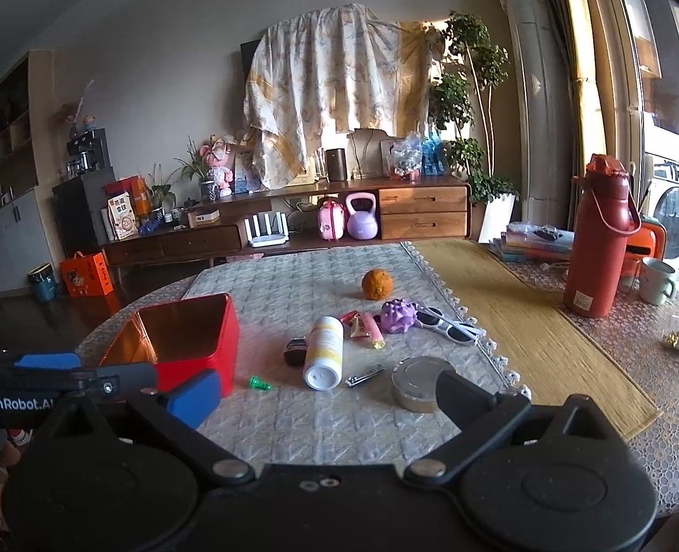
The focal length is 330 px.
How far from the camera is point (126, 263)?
2070 millimetres

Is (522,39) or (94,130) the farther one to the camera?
(94,130)

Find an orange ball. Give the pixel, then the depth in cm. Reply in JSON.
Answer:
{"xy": [377, 283], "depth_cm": 56.0}

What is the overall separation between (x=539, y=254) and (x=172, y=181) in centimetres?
234.0

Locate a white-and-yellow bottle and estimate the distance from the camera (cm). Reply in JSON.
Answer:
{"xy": [324, 352], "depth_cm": 38.6}

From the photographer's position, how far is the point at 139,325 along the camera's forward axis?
19.73 inches

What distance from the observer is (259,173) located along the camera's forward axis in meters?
2.084

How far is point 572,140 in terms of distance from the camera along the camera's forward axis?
4.652ft

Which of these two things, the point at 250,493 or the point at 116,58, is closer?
the point at 250,493

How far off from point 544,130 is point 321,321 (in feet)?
5.896

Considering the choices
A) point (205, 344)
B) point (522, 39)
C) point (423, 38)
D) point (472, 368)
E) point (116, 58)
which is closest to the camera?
point (472, 368)

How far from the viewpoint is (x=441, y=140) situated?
6.367 feet

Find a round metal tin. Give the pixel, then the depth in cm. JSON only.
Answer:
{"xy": [421, 383], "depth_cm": 34.7}

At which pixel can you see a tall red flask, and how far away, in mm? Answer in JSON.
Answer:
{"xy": [600, 238], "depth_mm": 405}

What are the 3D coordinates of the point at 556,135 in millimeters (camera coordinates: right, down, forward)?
(1206, -798, 1452)

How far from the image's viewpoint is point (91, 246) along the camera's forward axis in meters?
2.017

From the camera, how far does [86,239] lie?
200.2 cm

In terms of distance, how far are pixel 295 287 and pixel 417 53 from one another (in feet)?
5.920

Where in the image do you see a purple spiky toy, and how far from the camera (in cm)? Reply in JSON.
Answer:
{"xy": [398, 315], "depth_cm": 46.0}

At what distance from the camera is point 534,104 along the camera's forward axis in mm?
1463

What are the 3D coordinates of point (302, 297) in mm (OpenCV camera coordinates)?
(-68, 39, 620)

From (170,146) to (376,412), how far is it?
2385mm

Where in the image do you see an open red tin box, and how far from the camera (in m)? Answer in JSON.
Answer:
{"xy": [220, 342], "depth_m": 0.397}
